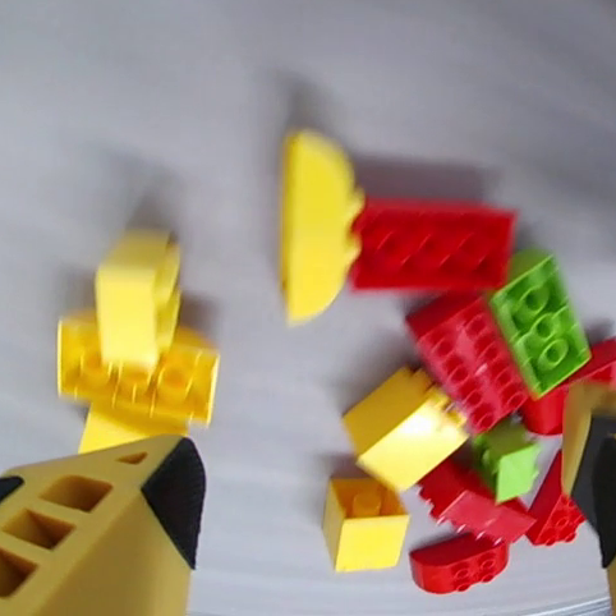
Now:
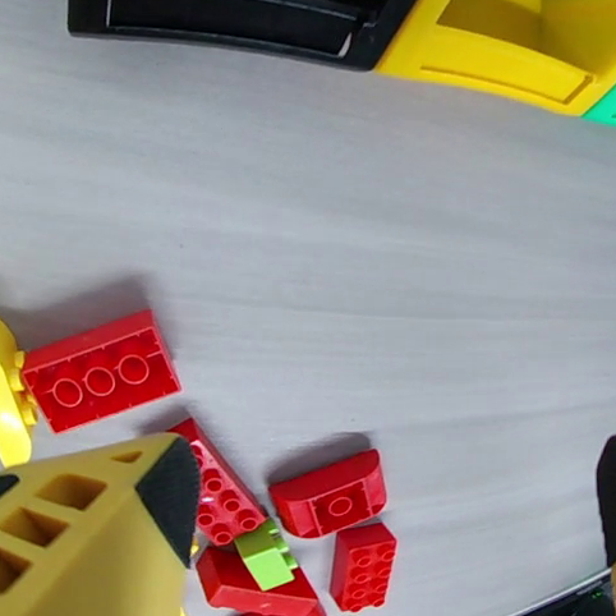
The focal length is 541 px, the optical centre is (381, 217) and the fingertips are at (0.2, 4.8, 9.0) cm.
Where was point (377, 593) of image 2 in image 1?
[572, 526]
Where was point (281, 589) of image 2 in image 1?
[512, 503]
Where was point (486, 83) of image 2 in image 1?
out of view
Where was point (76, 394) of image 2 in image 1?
[402, 255]
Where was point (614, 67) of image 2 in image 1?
out of view
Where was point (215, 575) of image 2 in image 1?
[453, 482]
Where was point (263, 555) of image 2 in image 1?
[515, 456]
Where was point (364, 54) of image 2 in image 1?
out of view
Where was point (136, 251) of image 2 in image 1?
[486, 124]
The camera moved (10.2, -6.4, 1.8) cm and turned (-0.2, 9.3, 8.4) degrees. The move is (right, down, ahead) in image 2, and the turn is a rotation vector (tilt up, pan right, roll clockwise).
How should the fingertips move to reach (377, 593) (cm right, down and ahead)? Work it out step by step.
Match in image 1: (572, 526)
Lens distortion: too large to triangulate
Depth by eye ≈ 27.8 cm
Right of the camera ≈ -0.3 cm
Down from the camera ≈ 24.1 cm
From the fingertips = (right, down, depth) − fingertips = (-0.3, 24.1, 27.8) − (0.2, 4.8, 9.0) = (-0.5, 19.3, 18.8) cm
Between the fingers? no
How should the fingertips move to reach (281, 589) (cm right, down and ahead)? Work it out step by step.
Match in image 1: (512, 503)
Lens distortion: too large to triangulate
Depth by eye ≈ 23.5 cm
Right of the camera ≈ -5.5 cm
Down from the camera ≈ 20.4 cm
From the fingertips = (right, down, depth) − fingertips = (-5.5, 20.4, 23.5) − (0.2, 4.8, 9.0) = (-5.7, 15.6, 14.5) cm
Between the fingers? no
